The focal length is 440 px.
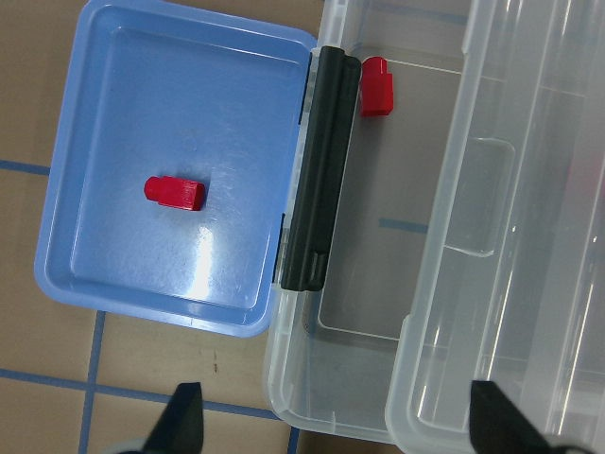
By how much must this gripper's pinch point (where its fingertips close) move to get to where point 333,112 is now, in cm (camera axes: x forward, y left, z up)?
(15.8, -0.8, 14.2)

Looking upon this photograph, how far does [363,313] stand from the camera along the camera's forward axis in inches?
19.43

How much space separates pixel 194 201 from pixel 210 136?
8.0cm

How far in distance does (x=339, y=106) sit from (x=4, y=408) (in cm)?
50.5

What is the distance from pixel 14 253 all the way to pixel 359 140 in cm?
40.9

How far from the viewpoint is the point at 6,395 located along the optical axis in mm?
496

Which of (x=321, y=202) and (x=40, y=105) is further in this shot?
(x=40, y=105)

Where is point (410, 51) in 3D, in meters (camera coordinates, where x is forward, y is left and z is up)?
(0.487, -0.116, 0.195)

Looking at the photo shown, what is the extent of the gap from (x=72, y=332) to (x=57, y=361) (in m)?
0.04

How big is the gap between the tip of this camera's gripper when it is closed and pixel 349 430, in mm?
186

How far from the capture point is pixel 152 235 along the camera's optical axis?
492 millimetres

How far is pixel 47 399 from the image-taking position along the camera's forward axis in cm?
49.6

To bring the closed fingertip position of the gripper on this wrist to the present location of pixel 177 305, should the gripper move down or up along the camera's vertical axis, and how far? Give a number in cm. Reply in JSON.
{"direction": "down", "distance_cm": 2.9}

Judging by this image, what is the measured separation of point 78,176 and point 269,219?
0.708 ft

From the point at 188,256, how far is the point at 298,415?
23.7 centimetres

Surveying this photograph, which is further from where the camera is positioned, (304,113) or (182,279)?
(182,279)

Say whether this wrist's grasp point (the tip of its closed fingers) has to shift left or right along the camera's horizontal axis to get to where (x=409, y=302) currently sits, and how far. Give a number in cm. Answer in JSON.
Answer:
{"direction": "right", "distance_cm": 10.5}

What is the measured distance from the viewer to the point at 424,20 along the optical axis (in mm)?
487

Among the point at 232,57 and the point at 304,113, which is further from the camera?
the point at 232,57

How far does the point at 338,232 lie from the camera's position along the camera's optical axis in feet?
1.61

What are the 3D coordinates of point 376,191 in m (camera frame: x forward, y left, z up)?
(0.490, -0.079, 0.039)

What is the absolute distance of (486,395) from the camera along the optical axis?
0.437ft

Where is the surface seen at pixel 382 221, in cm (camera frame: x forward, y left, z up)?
(49.2, -8.5, 0.5)

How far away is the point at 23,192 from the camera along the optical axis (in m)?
0.49

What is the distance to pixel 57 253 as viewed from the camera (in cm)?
47.6
